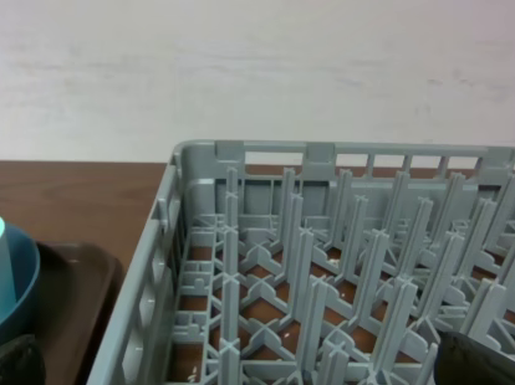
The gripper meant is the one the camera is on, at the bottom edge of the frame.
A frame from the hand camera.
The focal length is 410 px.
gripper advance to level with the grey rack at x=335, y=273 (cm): 25.7
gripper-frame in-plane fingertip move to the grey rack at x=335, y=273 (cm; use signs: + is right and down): 9.8, 13.3
